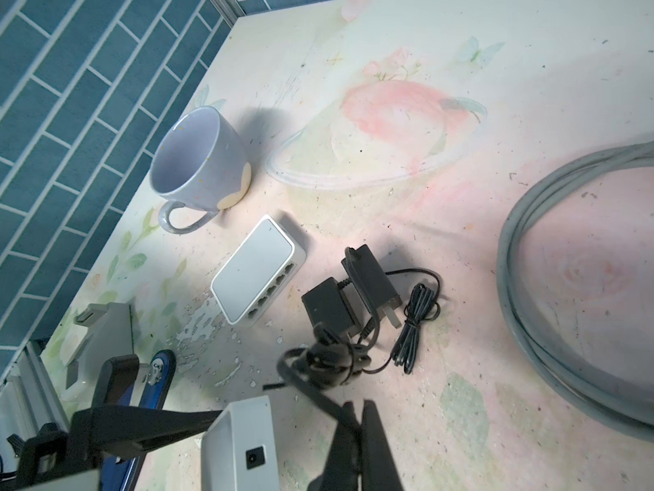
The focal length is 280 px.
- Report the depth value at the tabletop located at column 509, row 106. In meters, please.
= 0.250
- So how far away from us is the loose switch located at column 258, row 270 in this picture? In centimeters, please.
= 30.5
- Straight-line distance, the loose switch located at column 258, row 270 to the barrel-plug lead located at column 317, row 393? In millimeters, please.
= 229
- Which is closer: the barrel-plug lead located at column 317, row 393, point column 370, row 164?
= barrel-plug lead located at column 317, row 393
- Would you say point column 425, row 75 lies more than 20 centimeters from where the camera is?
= Yes
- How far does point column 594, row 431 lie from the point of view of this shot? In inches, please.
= 5.9
